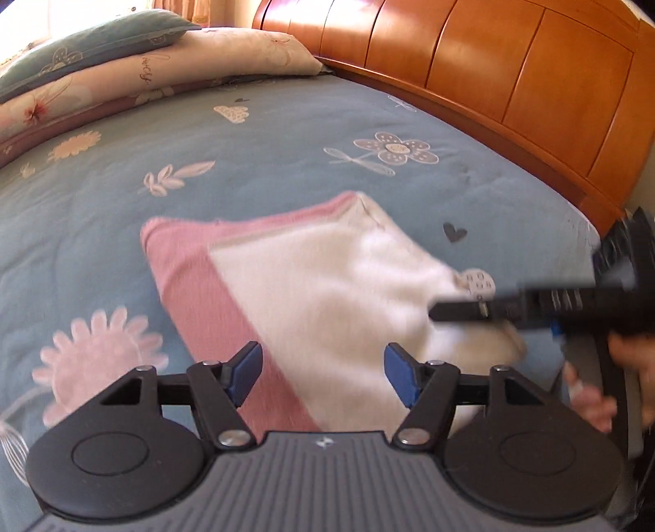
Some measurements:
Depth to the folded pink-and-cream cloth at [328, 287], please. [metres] 0.226
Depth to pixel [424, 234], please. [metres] 0.369
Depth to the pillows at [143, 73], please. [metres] 0.566
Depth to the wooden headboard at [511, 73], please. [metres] 0.524
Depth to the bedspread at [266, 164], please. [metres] 0.443
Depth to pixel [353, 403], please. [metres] 0.176
